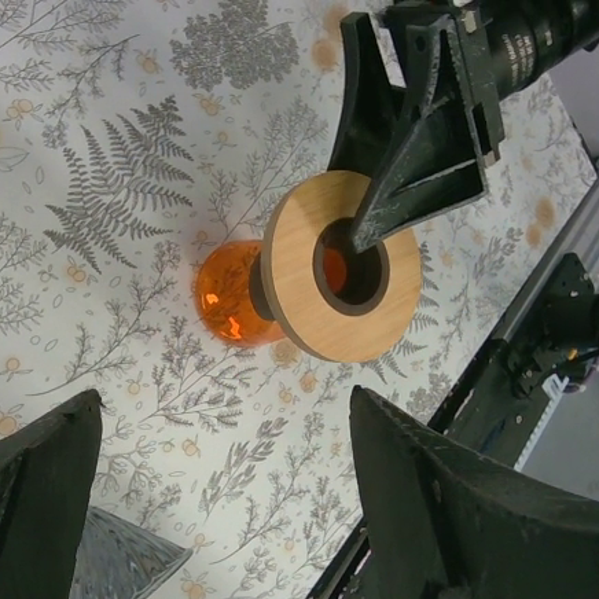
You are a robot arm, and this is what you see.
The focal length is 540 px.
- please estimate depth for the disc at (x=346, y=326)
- 13.0 in
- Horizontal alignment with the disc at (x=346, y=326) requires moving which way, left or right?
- right
